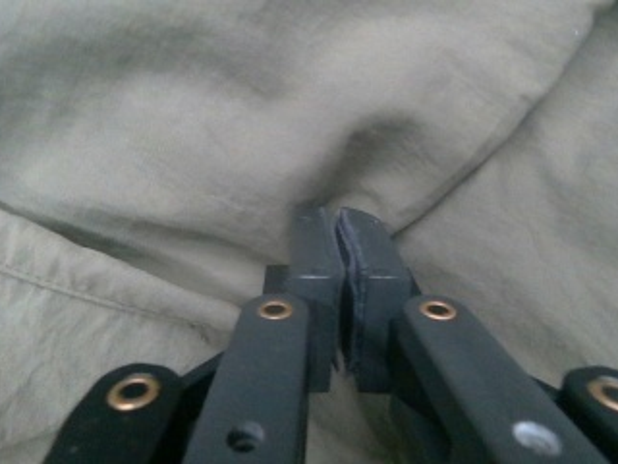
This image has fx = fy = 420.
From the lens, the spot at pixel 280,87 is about 13.7 cm away.
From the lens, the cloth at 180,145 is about 13.3 cm away.
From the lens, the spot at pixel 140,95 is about 14.0 cm away.
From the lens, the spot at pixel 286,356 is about 6.2 cm away.
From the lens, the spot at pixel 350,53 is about 13.3 cm away.
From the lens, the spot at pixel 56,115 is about 14.3 cm away.
